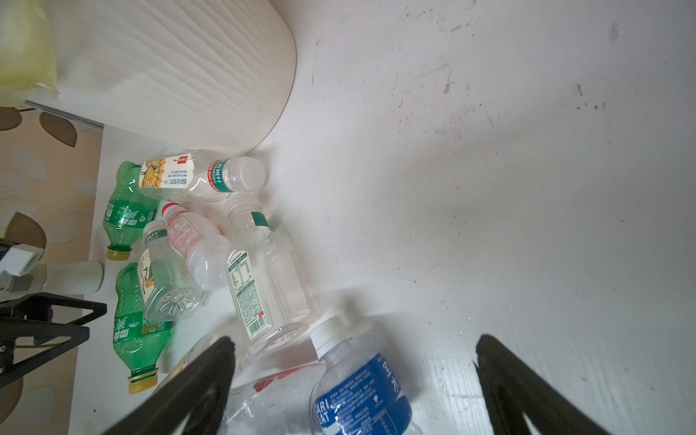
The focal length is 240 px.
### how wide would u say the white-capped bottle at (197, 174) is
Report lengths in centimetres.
6.0 cm

